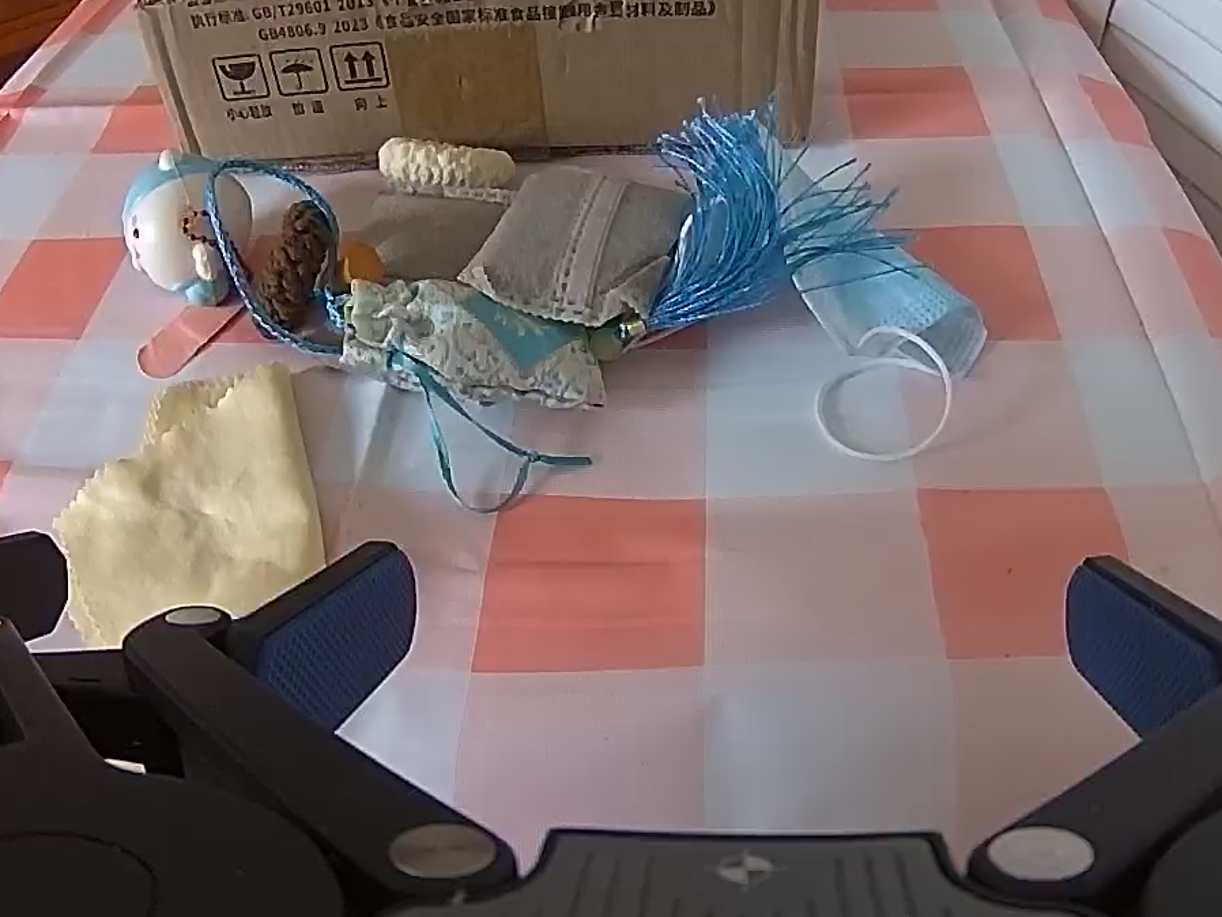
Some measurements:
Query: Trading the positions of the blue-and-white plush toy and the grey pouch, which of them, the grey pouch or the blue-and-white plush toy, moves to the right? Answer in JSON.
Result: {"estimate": "the blue-and-white plush toy"}
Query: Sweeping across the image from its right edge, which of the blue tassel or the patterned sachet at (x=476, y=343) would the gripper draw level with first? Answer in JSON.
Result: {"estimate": "the blue tassel"}
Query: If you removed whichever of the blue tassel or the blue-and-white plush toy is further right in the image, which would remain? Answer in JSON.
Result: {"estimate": "the blue-and-white plush toy"}
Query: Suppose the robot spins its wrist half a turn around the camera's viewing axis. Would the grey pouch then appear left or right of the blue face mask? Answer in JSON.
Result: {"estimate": "right"}
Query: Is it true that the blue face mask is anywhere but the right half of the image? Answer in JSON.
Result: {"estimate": "no"}
